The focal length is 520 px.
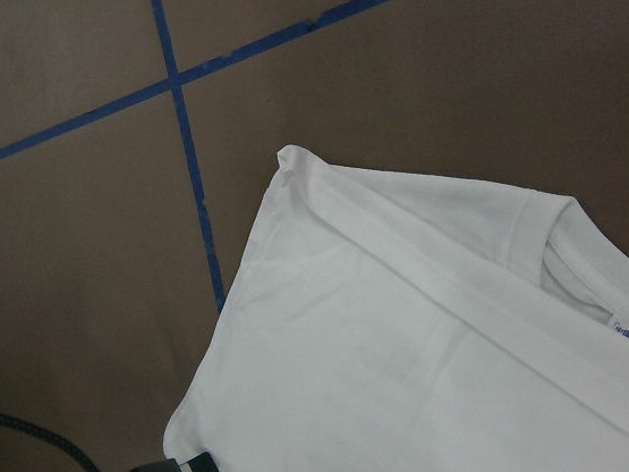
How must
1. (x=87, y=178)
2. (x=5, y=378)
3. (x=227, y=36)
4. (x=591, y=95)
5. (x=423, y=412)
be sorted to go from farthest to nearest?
(x=5, y=378)
(x=87, y=178)
(x=227, y=36)
(x=423, y=412)
(x=591, y=95)

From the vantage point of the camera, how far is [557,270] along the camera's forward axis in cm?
32.3

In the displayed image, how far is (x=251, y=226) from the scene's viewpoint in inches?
16.18

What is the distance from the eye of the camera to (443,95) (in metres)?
0.34

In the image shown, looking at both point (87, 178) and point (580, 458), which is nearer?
point (580, 458)

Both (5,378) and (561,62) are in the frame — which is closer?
(561,62)

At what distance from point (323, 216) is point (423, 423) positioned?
0.16 metres

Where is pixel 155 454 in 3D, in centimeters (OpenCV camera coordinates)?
(-14.0, 19.3, 46.7)

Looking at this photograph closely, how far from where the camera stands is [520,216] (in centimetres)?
32.8

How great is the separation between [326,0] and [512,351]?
272mm

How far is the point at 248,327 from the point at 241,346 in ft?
0.06

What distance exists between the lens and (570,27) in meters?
0.31

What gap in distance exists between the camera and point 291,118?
1.278 feet

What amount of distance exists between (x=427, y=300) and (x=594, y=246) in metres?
0.11

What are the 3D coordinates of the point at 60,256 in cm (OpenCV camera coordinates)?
(-23.7, 2.0, 49.8)

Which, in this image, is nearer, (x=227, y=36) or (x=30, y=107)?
(x=227, y=36)

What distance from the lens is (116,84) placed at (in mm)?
452

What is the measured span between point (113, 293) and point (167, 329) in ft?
0.21

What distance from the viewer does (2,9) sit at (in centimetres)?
50.9

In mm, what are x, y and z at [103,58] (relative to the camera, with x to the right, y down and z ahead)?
(-180, -152, 457)

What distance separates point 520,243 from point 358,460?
195 mm

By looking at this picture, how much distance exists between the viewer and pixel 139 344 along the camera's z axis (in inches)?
18.34

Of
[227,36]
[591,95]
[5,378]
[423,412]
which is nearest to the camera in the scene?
[591,95]
